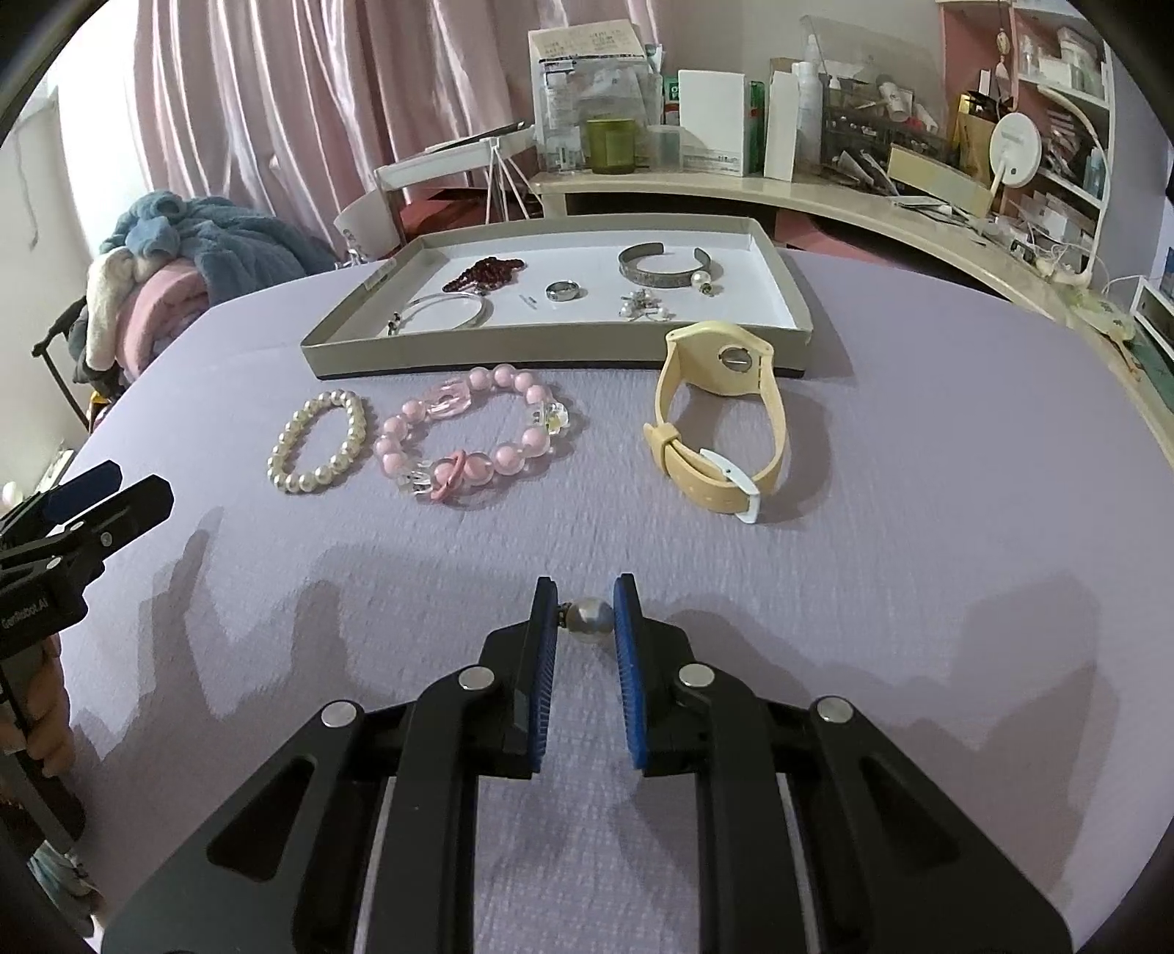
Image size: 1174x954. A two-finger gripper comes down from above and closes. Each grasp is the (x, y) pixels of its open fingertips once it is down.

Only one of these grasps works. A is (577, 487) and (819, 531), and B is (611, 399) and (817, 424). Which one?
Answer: B

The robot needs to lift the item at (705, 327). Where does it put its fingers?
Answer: [[624, 416], [806, 451]]

